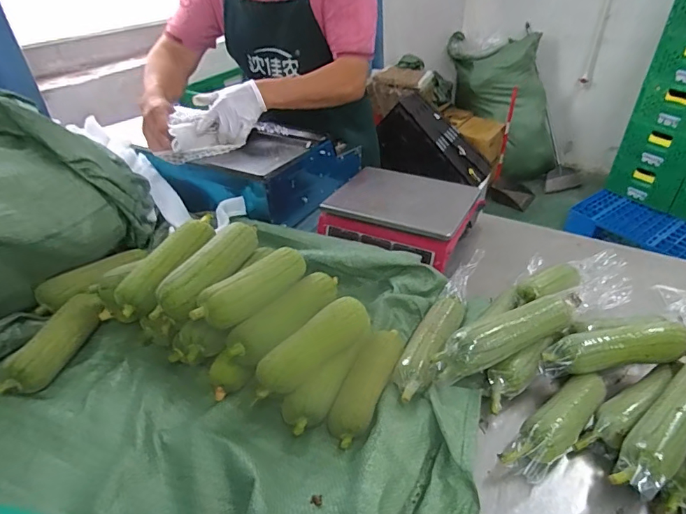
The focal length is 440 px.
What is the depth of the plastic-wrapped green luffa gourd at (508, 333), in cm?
69.0
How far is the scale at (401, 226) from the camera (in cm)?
99.4
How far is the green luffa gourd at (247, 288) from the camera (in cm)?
68.5
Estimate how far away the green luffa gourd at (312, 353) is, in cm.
64.2
